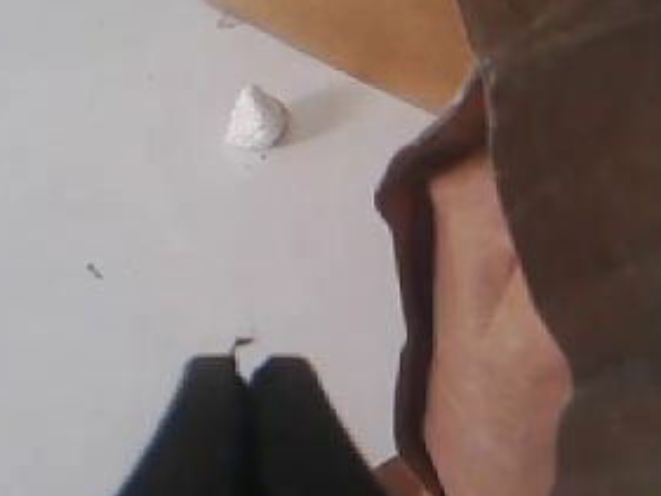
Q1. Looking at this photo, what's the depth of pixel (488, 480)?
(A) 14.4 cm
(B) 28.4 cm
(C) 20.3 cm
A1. C

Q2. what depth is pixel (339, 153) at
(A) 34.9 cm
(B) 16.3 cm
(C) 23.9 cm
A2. A

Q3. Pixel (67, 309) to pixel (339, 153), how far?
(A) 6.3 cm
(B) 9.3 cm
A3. B

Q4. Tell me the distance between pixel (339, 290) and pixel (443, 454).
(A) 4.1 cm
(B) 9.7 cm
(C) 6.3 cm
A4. B

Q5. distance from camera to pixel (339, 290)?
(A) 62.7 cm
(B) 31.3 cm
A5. B

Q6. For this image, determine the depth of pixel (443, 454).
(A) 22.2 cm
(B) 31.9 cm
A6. A

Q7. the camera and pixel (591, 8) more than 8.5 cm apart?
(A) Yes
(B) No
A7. A

